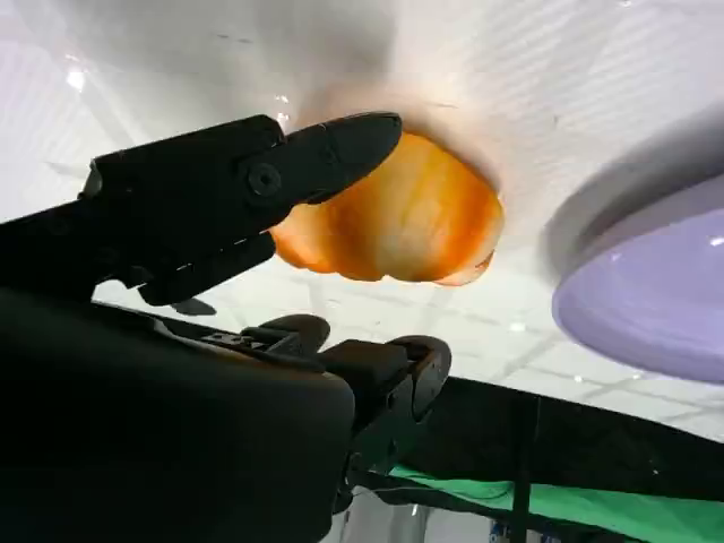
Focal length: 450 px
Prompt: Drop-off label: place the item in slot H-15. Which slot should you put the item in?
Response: Slot H-15

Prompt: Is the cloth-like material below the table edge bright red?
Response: No, the material below the table edge is green.

Prompt: camera to the bread near (396,221) longer than camera to the spot at pixel (687,371)? (yes/no)
Response: No

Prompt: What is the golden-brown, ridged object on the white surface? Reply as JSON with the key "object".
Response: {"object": "croissant"}

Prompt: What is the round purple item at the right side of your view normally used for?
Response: Holding or serving food

